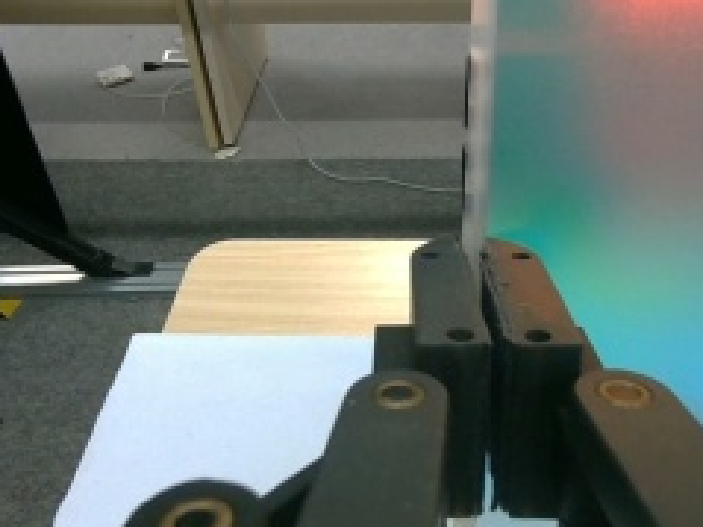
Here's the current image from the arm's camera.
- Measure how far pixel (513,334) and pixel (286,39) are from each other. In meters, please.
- about 2.207 m
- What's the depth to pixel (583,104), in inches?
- about 5.1 in
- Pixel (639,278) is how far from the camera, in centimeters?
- about 14.8 cm
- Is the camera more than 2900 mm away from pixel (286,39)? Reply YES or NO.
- NO
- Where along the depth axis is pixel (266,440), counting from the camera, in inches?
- about 10.8 in
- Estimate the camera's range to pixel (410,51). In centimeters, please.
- about 207.3 cm
